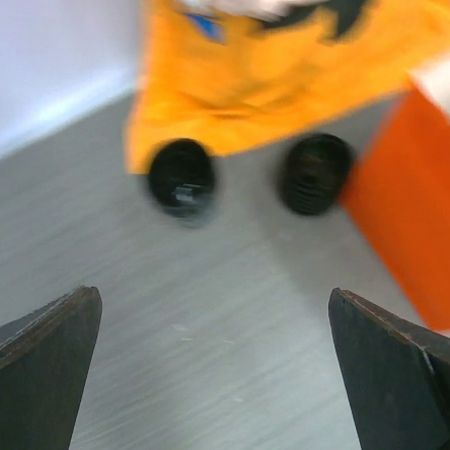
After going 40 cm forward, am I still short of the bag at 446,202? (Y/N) N
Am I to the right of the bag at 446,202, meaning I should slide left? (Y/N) N
